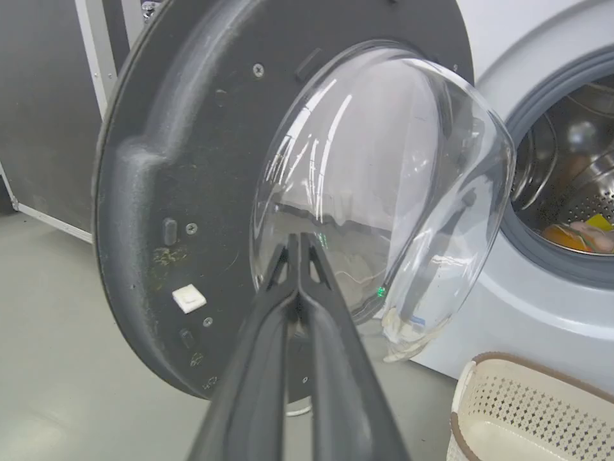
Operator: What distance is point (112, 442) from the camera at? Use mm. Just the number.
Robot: 578
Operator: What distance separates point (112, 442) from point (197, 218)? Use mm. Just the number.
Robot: 642
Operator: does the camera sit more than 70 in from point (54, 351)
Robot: No
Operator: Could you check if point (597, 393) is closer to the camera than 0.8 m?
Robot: Yes
